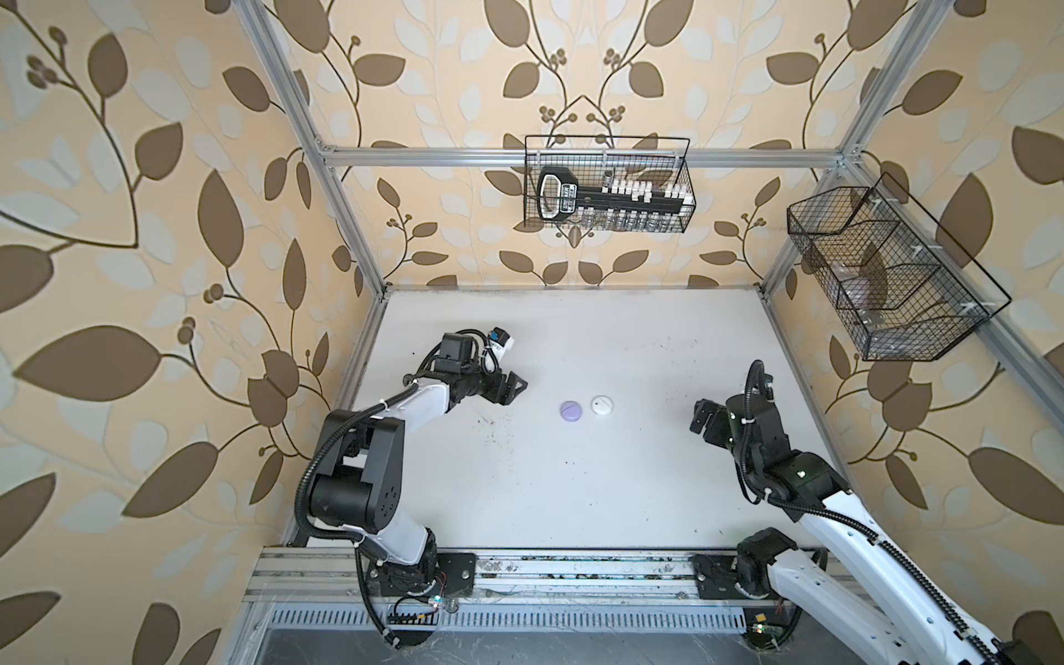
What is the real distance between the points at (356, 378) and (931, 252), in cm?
124.1
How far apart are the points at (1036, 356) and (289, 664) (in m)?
1.23
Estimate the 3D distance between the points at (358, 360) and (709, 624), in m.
1.00
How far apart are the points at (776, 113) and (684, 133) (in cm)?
19.3
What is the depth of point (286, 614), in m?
0.72
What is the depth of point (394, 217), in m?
1.08
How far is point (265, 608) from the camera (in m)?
0.72
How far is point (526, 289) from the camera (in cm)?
122.7
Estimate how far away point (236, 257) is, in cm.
71.7
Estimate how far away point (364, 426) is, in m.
0.51
